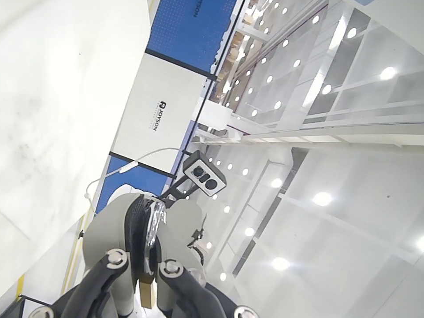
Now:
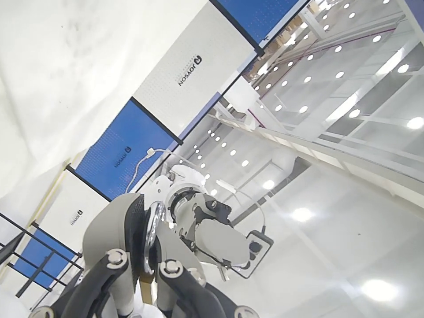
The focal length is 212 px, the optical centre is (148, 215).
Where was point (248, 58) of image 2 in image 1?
[205, 85]
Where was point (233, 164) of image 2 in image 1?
[235, 177]
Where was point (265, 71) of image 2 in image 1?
[228, 88]
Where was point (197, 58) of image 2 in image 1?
[161, 103]
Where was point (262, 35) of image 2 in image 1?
[210, 61]
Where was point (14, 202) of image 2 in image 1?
[41, 283]
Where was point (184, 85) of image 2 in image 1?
[159, 129]
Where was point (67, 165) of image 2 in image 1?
[80, 233]
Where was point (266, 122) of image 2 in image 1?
[248, 129]
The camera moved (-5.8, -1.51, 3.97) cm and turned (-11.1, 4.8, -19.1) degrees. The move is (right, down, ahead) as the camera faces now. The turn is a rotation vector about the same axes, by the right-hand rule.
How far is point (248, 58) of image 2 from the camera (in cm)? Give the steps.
In image 1: (205, 85)
Lens distortion: too large to triangulate
Depth by eye ≈ 252.0 cm
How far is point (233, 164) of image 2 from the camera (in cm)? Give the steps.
In image 1: (235, 177)
Lens distortion: small
With the camera's turn undone = (235, 177) rotated by (11.1, -4.8, 19.1) degrees = (233, 164)
Disparity in x = 233 − 233 = 0 px, too small to triangulate
Depth by eye ≈ 1074.1 cm
